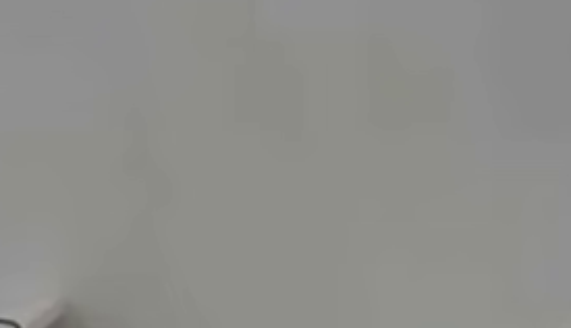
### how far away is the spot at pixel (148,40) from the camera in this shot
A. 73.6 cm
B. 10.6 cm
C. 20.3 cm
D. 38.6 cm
A

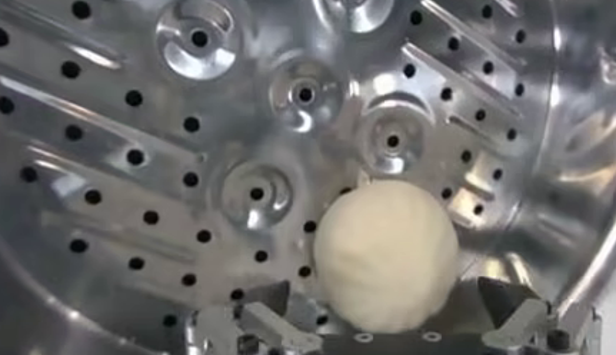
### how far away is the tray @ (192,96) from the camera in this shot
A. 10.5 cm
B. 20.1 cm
B

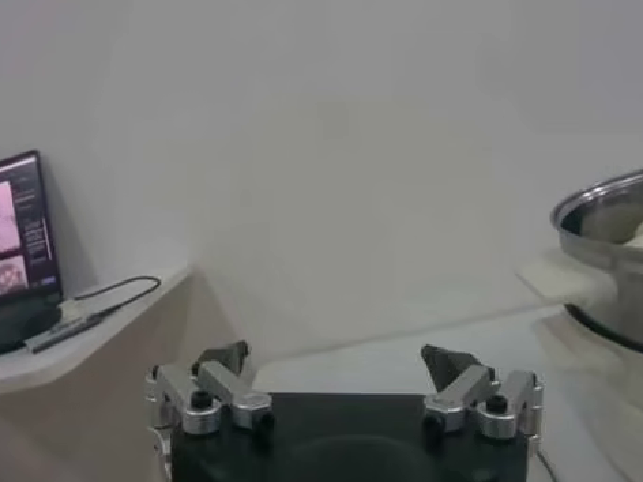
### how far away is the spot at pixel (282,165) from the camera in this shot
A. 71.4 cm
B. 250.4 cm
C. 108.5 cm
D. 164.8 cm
A

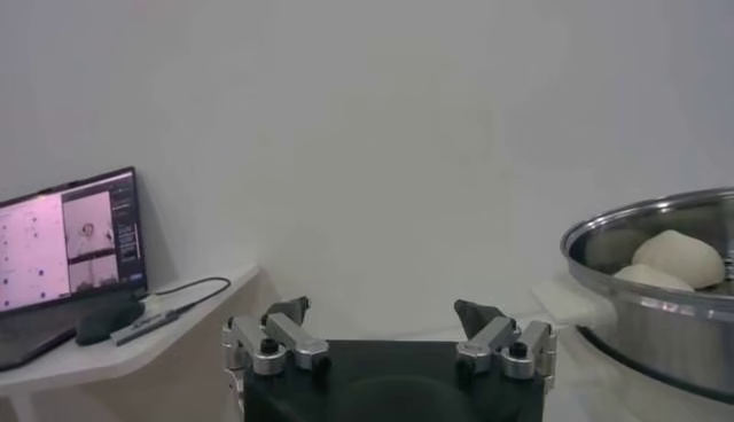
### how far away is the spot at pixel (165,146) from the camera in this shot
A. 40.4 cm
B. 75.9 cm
B

